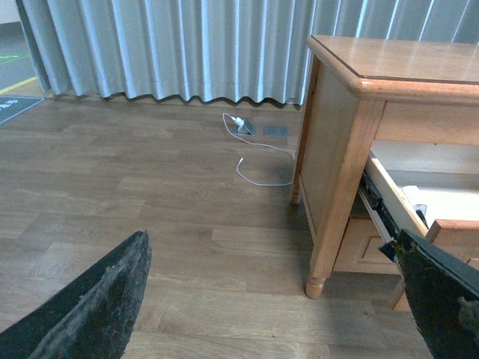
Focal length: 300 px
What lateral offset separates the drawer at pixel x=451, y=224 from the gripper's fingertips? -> 7.9 inches to the right
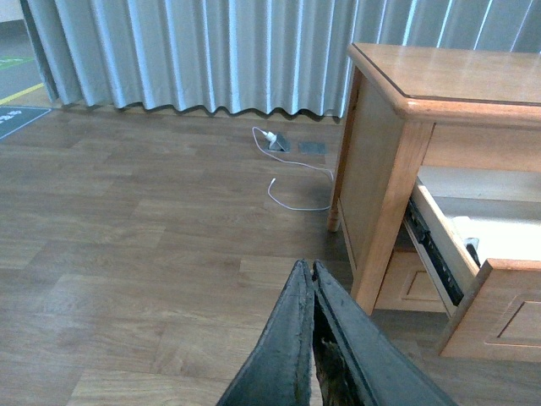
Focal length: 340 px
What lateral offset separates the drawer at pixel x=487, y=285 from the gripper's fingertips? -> 7.6 inches to the right
